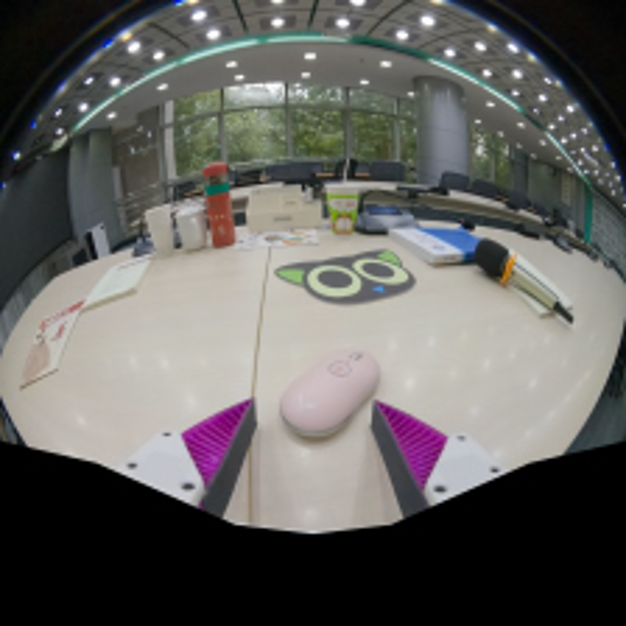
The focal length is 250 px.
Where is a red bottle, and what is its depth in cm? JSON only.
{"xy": [216, 205], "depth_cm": 52.5}
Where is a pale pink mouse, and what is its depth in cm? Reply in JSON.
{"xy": [331, 392], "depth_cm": 19.1}
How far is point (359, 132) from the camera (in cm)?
420.0
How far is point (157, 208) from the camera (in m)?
0.515
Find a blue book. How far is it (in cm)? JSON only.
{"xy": [437, 244], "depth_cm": 49.1}
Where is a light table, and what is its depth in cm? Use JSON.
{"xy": [169, 336], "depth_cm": 29.5}
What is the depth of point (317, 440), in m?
0.181
